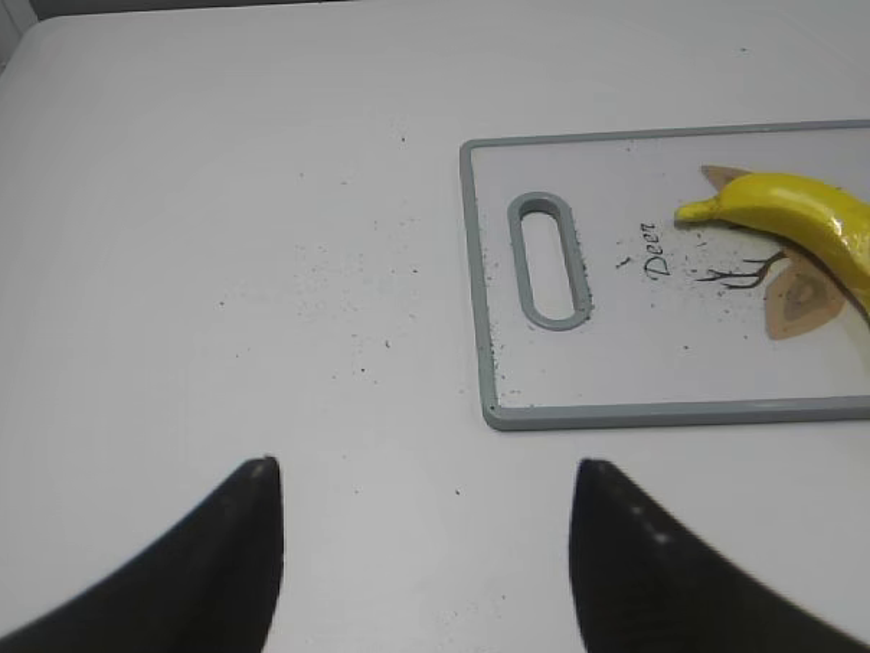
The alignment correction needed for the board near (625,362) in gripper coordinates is 0.112 m to the right and 0.082 m down.
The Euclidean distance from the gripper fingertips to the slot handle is 0.335 m.
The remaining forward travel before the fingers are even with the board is 0.254 m.
